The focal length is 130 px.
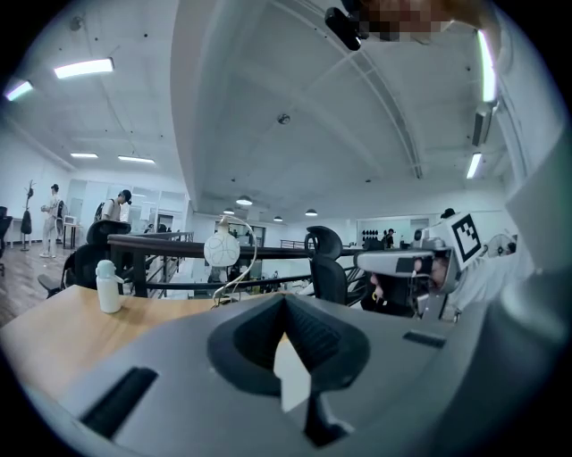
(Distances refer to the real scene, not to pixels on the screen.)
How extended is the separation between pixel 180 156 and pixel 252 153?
2.03 meters

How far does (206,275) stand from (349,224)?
7449 millimetres

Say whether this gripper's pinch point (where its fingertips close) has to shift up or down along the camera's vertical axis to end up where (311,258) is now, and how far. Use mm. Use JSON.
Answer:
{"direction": "down", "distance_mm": 108}

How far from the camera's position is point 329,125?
2.28m

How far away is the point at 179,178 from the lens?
146.23 inches

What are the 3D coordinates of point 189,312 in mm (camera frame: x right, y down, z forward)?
(-380, 338, 417)

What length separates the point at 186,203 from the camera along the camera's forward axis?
12.987 ft

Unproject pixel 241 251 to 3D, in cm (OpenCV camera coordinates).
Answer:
(-25.0, 13.2, 74.4)

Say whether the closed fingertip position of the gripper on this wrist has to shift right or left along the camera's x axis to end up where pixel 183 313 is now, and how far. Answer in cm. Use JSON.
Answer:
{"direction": "left", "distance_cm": 40.6}

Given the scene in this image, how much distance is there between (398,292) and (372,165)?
4466mm

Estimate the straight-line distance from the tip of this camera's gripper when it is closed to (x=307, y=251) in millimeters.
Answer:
622

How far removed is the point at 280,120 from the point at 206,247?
2.22 m

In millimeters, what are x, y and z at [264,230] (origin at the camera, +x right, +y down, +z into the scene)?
(-1112, 124, 6958)

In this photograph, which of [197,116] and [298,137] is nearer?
[197,116]

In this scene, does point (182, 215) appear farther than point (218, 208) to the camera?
No

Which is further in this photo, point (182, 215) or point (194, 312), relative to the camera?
point (182, 215)

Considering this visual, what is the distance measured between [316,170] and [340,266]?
402.8cm

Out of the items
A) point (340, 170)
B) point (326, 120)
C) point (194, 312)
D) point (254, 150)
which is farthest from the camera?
point (340, 170)

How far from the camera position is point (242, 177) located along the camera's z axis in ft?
14.35

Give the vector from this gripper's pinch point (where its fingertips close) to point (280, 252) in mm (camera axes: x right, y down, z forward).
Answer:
(-42, 104, 765)

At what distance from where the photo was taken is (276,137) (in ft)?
8.86

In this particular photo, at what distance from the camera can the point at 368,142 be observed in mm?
2558

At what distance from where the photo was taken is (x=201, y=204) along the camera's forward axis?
5777 millimetres

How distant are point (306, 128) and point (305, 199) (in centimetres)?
362.2

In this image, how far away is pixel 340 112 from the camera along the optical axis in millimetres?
1939

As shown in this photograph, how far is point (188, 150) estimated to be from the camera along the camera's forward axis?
1486 millimetres

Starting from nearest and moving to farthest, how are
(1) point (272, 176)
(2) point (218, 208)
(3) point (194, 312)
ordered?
(3) point (194, 312), (1) point (272, 176), (2) point (218, 208)
